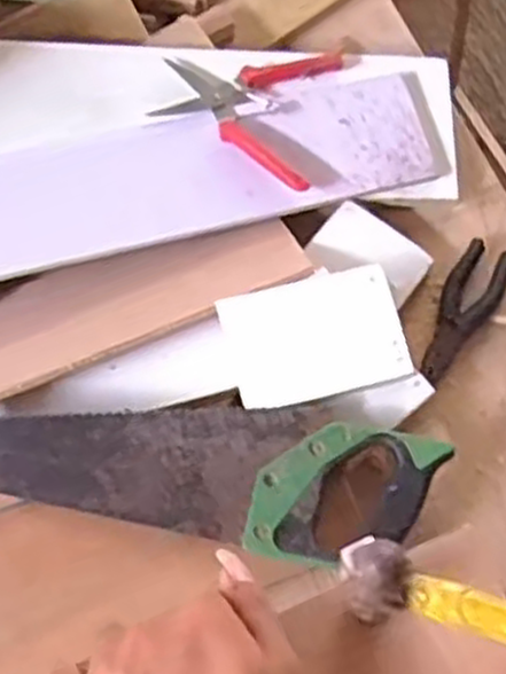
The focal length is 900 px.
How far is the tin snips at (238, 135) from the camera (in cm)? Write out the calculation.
Edge pixels: (164, 61), (343, 61)
True size: about 16.6 cm
Size in the image = 343 - 164 = 179 px
Distance = focal length * true size / size in the image = 900 * 16.6 / 179 = 83.5 cm
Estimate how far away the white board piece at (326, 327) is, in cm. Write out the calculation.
Edge pixels: (230, 360), (399, 316)
True size: about 14.3 cm
Size in the image = sqrt((399 - 230)^2 + (360 - 316)^2) = 175 px
Distance = focal length * true size / size in the image = 900 * 14.3 / 175 = 73.5 cm
